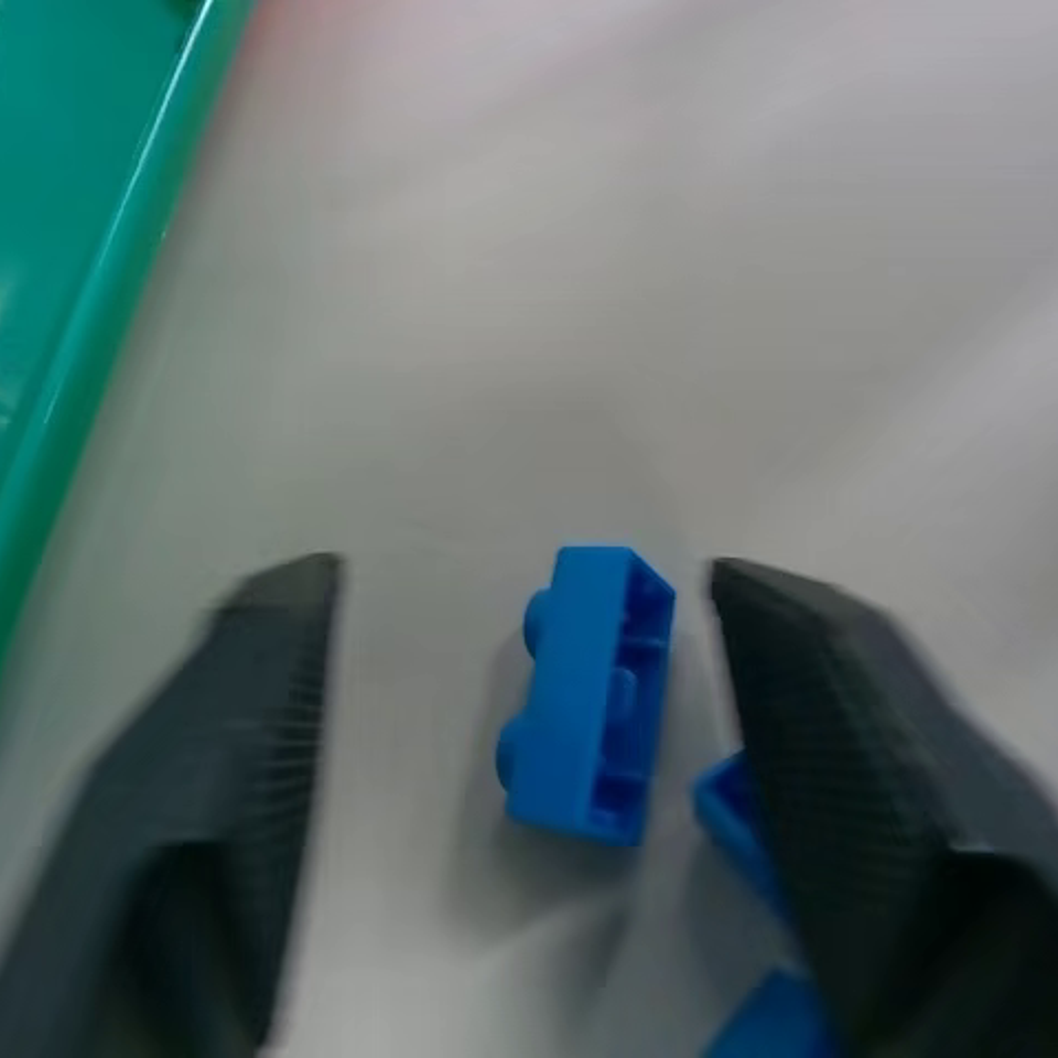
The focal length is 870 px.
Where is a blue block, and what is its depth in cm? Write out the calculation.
Pixel: (576, 759)
Endpoints: (564, 832), (608, 546)
Size in pixels = sqrt((608 - 564)^2 + (832 - 546)^2) = 289 px
True size ≈ 3.1 cm
Distance from the camera = focal length * true size / size in pixels = 870 * 3.1 / 289 = 9.3 cm
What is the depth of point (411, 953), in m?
0.100
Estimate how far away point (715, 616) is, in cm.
9.9
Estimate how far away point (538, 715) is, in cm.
9.3
